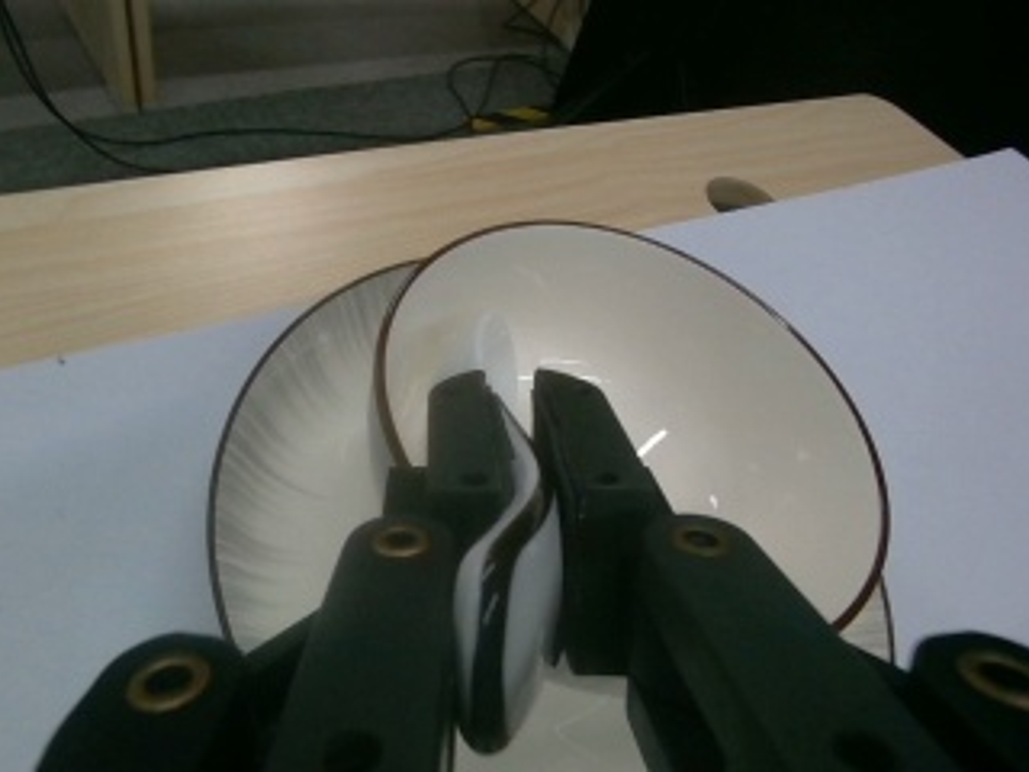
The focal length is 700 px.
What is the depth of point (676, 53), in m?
1.298
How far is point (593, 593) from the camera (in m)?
0.079
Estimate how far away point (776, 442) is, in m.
0.177
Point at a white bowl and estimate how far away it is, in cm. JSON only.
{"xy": [561, 297], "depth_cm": 18.8}
